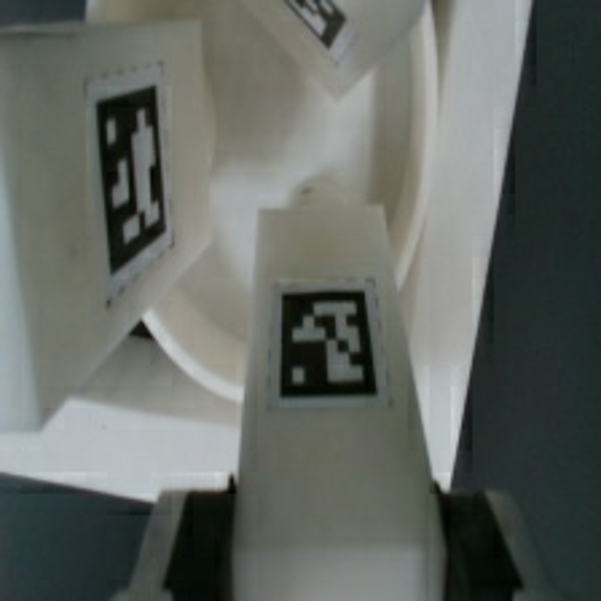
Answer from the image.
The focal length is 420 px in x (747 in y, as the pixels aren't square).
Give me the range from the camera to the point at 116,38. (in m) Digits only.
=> 0.083
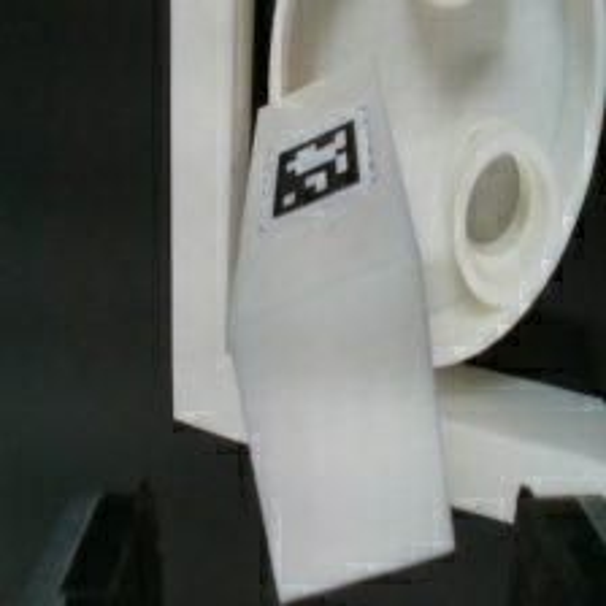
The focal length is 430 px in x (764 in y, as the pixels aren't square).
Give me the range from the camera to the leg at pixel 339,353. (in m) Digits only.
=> 0.080
